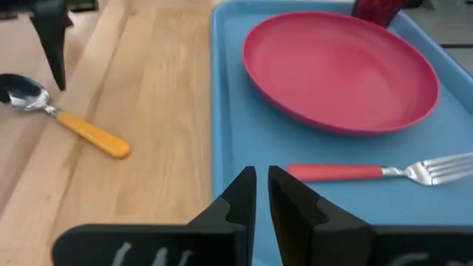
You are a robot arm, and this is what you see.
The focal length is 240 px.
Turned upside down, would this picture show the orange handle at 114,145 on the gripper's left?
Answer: No.
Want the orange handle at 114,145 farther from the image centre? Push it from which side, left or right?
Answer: Right.
